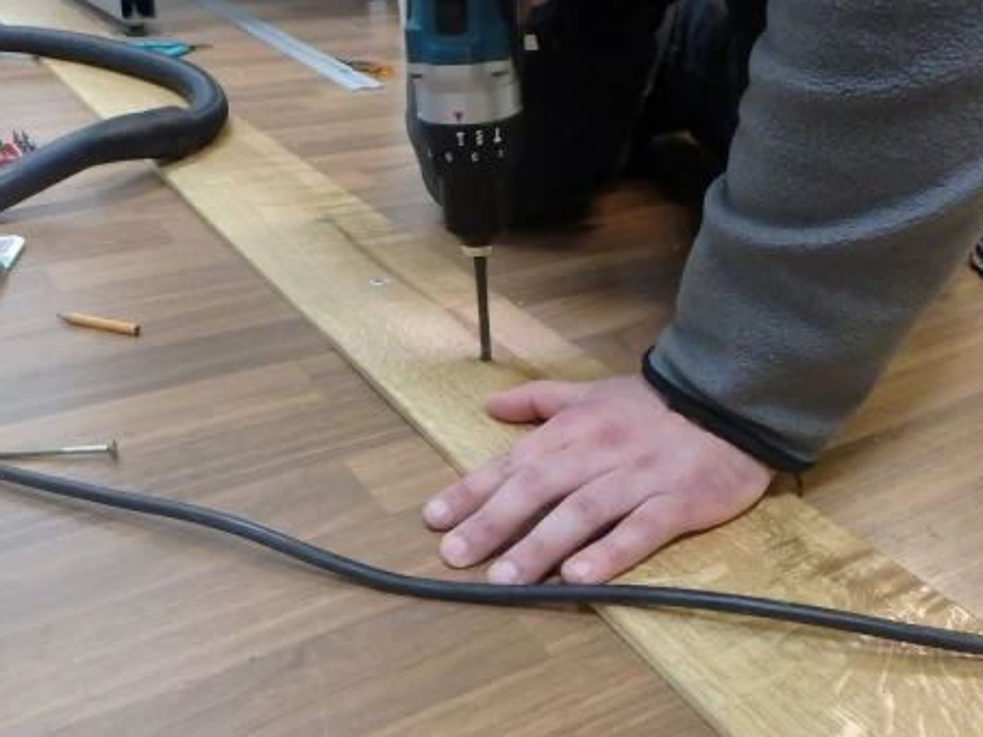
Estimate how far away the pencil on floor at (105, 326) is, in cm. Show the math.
Opposite edges: (59, 317), (141, 332)
True size: about 7.0 cm
Apparent size = sqrt((141 - 59)^2 + (332 - 317)^2) = 83 px
Focal length: about 1030 px
Depth = focal length * true size / apparent size = 1030 * 7.0 / 83 = 86.9 cm
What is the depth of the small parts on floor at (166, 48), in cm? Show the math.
Opposite edges: (129, 42), (193, 51)
True size: about 11.3 cm
Apparent size = sqrt((193 - 129)^2 + (51 - 42)^2) = 65 px
Depth = focal length * true size / apparent size = 1030 * 11.3 / 65 = 179.1 cm
